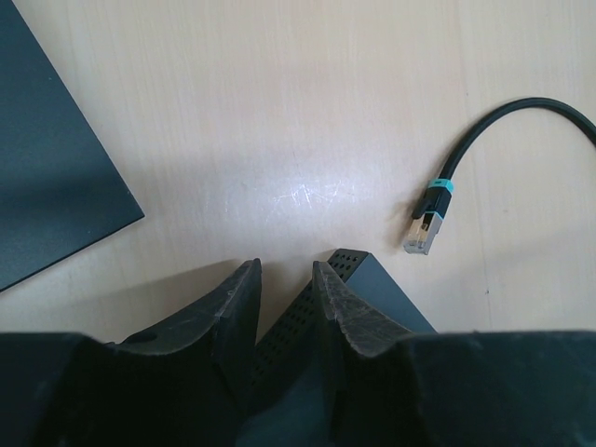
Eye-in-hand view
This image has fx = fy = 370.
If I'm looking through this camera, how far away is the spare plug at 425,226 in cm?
18.0cm
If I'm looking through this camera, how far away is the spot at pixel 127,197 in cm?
11.2cm
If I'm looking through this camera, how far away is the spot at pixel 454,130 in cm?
20.7cm
